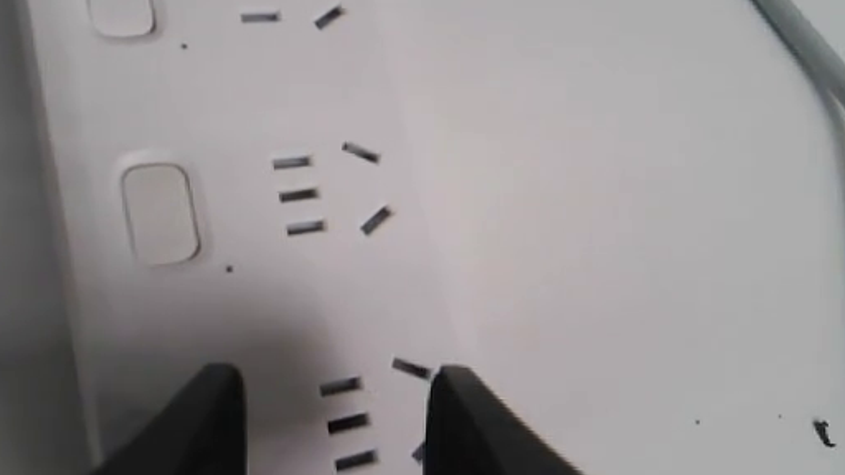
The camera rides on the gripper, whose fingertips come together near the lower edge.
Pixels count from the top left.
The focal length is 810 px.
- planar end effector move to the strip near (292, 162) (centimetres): left: 0.8, up: 3.3
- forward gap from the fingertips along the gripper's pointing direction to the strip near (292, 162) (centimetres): 4.9
